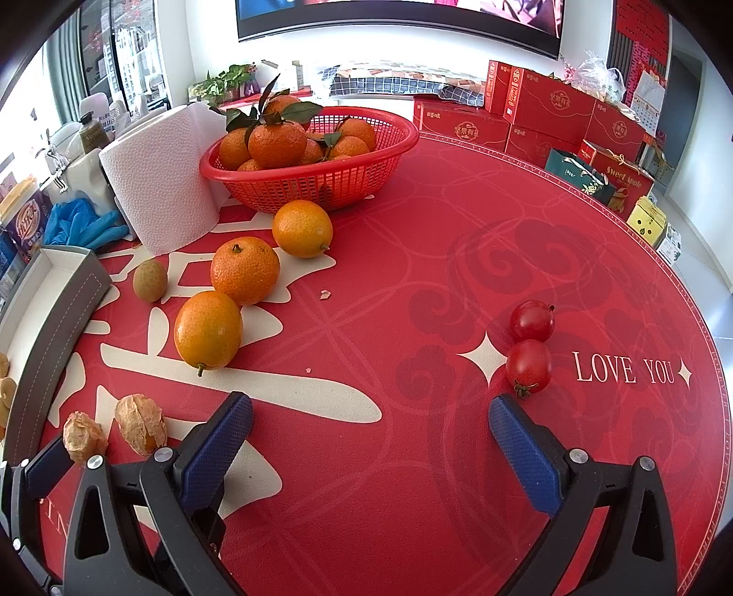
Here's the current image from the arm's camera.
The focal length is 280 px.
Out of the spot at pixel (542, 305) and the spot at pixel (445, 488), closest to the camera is the spot at pixel (445, 488).
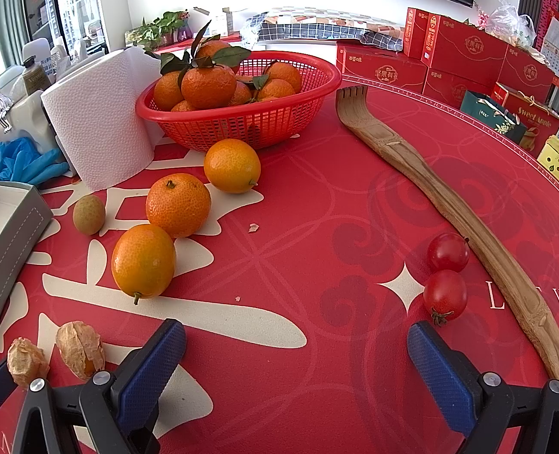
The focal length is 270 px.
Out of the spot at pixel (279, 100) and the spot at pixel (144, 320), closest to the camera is the spot at pixel (144, 320).
